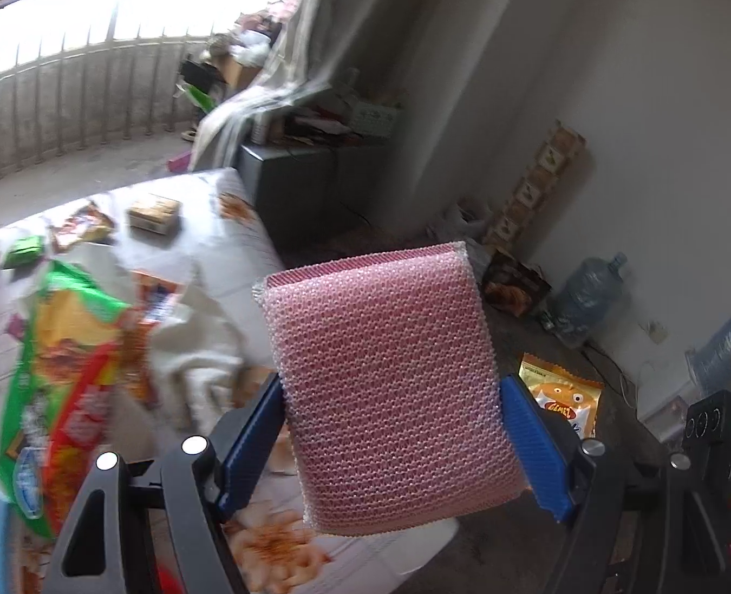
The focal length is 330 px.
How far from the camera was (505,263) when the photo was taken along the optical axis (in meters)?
1.258

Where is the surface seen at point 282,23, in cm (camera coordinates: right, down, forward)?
(-36.7, -112.6, 99.7)

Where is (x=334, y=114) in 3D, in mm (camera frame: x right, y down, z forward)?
(-111, -615, 1001)

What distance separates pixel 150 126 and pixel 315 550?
2.287 m

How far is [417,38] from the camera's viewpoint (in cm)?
99.1

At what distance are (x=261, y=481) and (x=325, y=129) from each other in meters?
1.011

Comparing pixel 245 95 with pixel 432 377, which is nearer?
pixel 432 377

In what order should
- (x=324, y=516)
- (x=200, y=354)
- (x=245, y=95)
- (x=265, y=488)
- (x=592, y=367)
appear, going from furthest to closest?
(x=592, y=367) > (x=245, y=95) > (x=200, y=354) > (x=265, y=488) > (x=324, y=516)

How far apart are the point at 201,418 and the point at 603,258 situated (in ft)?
5.371

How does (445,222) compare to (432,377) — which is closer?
(432,377)

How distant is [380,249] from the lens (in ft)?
4.415

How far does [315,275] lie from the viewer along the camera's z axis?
0.416ft

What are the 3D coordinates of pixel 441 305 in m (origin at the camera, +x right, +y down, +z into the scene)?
(0.028, 0.003, 0.120)

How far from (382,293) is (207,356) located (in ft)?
0.734

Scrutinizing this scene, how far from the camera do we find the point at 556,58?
1032 millimetres

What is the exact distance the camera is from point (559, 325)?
4.314 feet

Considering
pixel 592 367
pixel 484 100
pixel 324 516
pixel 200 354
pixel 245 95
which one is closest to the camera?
pixel 324 516

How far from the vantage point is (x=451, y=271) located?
0.124 meters

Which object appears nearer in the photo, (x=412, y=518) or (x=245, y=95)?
(x=412, y=518)

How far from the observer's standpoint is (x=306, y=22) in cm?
72.4

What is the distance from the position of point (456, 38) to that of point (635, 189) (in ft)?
3.235

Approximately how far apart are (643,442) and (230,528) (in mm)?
1676

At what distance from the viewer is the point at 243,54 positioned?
1000 millimetres
